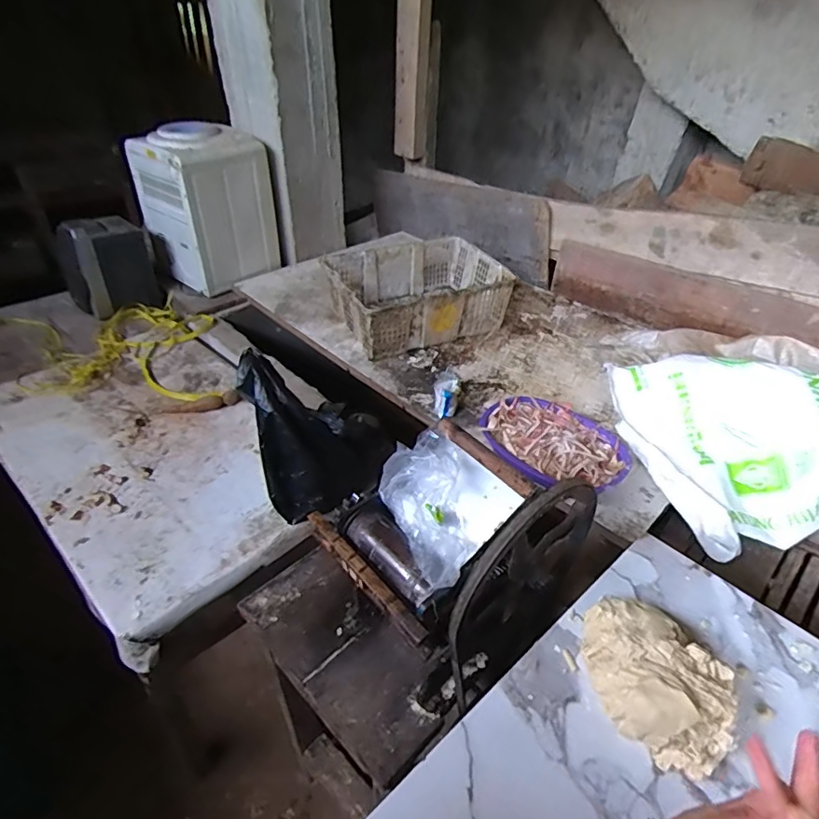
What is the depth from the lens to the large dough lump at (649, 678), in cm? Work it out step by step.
Edges: (583, 620), (733, 747)
True size across the line of sight: about 19.5 cm
Size in the image = sqrt((733 - 583)^2 + (747 - 620)^2) = 197 px
Focal length: about 520 px
Depth = focal length * true size / size in the image = 520 * 19.5 / 197 = 51.5 cm
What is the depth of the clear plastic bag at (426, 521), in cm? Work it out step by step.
Edges: (393, 454), (457, 578)
True size across the line of sight: about 17.9 cm
Size in the image = sqrt((457 - 393)^2 + (578 - 454)^2) = 140 px
Depth = focal length * true size / size in the image = 520 * 17.9 / 140 = 66.5 cm
